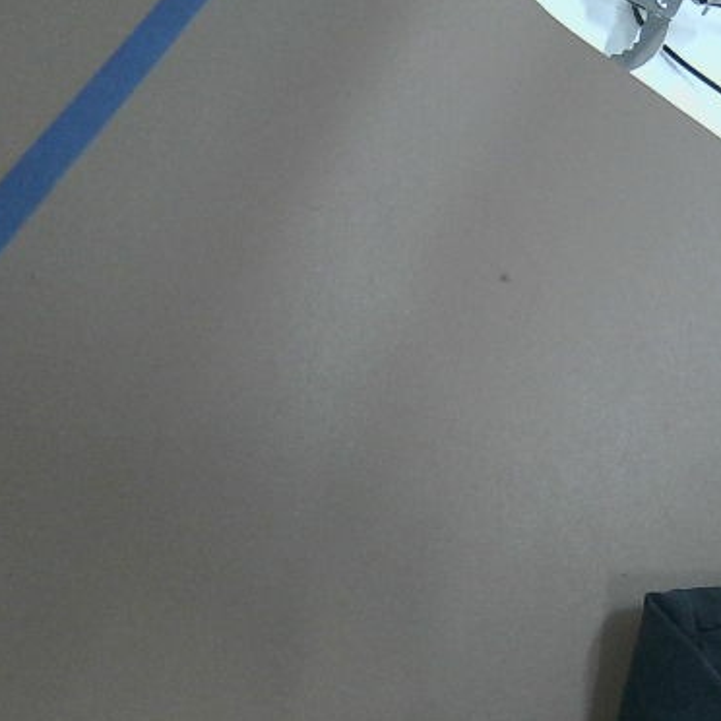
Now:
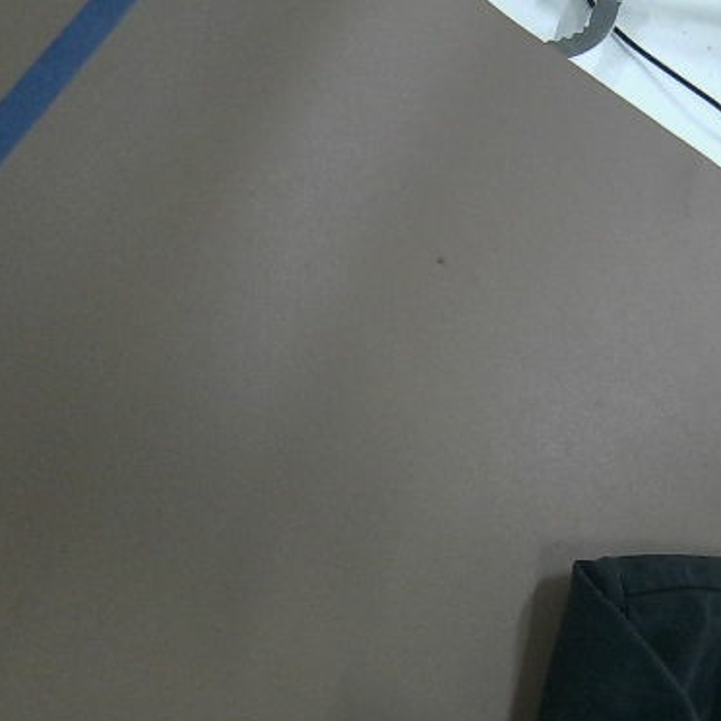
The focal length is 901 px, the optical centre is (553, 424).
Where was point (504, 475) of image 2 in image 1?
[572, 502]
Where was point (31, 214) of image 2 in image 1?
[92, 228]
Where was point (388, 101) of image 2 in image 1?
[450, 115]
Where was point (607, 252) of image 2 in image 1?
[672, 270]
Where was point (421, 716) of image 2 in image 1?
out of view
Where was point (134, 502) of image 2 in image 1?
[196, 530]
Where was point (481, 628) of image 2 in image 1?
[551, 664]
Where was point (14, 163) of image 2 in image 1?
[75, 176]
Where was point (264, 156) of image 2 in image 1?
[327, 169]
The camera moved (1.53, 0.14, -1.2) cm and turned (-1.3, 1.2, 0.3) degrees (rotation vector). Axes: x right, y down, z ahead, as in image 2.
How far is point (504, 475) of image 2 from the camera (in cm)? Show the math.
Match in image 1: (572, 502)
Lens distortion: small
With the camera's turn undone = (572, 502) rotated by (1.3, -1.2, -0.3) degrees = (553, 481)
Shift in x = 553 - 504 = 49 px
Pixels from centre = 553 - 553 = 0 px
Depth = (focal length × move right - pixels from centre × move ahead) / shift = (901 × 1.53 - 0 × (-1.2)) / 49 = (1378.53 - 0) / 49 = 1378.53 / 49 = 28.1 cm
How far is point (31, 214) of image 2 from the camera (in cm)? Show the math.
Match in image 1: (92, 228)
Lens distortion: small
With the camera's turn undone = (92, 228) rotated by (1.3, -1.2, -0.3) degrees = (64, 207)
Shift in x = 64 - 31 = 33 px
Pixels from centre = 64 - 553 = -489 px
Depth = (focal length × move right - pixels from centre × move ahead) / shift = (901 × 1.53 - (-489) × (-1.2)) / 33 = (1378.53 - 586.8) / 33 = 791.73 / 33 = 24.0 cm
